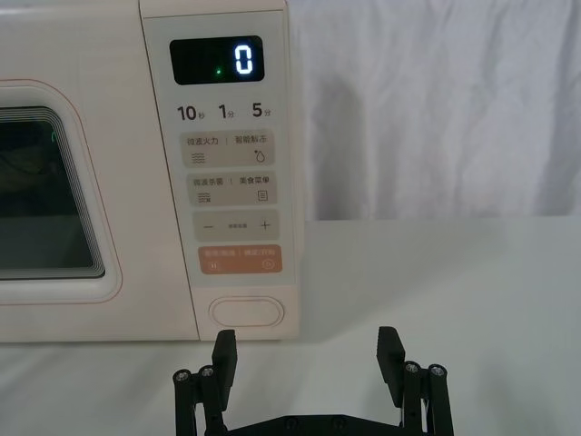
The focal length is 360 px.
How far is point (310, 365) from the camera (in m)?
0.278
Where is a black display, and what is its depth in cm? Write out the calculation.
Pixel: (232, 59)
Opposite edges: (172, 63), (262, 58)
Size in the image = √((262 - 172)² + (63 - 58)²) = 90 px
True size ≈ 5.1 cm
Depth = focal length × true size / size in the image = 360 × 5.1 / 90 = 20.4 cm
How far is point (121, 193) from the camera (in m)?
0.237
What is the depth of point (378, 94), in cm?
52.3
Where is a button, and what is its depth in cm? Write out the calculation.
Pixel: (229, 311)
Opposite edges: (210, 312), (283, 312)
Size in the image = 283 - 210 = 73 px
True size ≈ 5.6 cm
Depth = focal length × true size / size in the image = 360 × 5.6 / 73 = 27.6 cm
